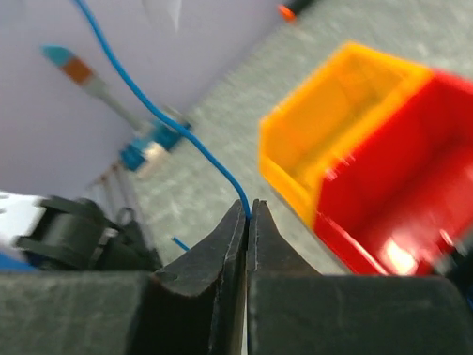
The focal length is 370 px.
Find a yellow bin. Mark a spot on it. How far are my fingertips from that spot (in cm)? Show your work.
Where the fingertips would meet: at (251, 209), depth ≈ 14.9 cm
Yellow bin: at (362, 84), depth ≈ 44.0 cm
Ahead = object depth − fingertip depth = 44.0 − 14.9 = 29.1 cm
Right of the fingertips ≈ 12.3 cm
Down from the fingertips ≈ -11.2 cm
Distance = √(ahead² + right² + down²) = √(29.1² + 12.3² + (-11.2)²) = 33.5 cm
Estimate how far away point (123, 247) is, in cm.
46.8
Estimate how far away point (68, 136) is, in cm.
64.7
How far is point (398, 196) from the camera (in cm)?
36.0
